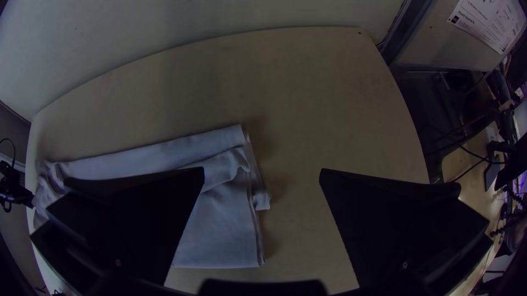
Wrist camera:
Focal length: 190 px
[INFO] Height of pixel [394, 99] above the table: 0 millimetres
